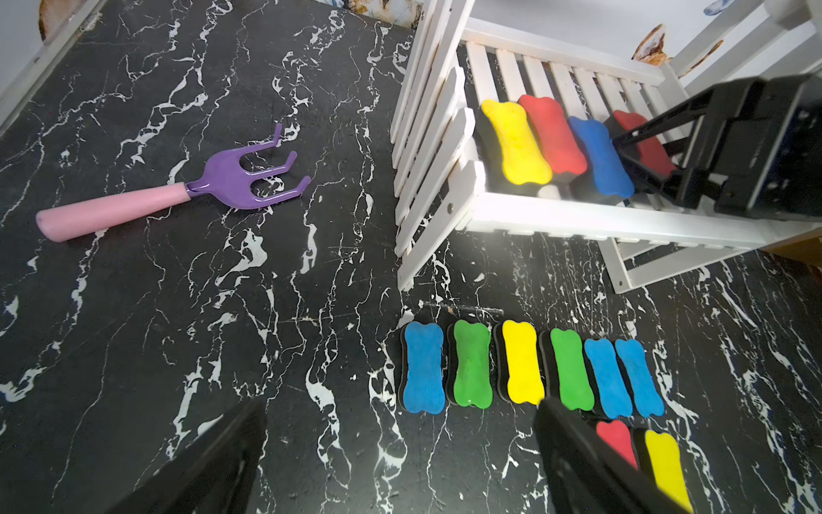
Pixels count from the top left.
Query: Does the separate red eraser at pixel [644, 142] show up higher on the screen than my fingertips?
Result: yep
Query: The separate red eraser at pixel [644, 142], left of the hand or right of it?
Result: right
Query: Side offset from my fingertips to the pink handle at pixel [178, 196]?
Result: 20.8cm left
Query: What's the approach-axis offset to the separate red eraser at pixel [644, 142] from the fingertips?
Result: ~17.8cm
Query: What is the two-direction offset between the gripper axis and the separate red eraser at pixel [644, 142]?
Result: 19.4cm right and 5.7cm up
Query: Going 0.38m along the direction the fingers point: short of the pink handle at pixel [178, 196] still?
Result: nope
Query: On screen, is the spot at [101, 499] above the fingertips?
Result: nope
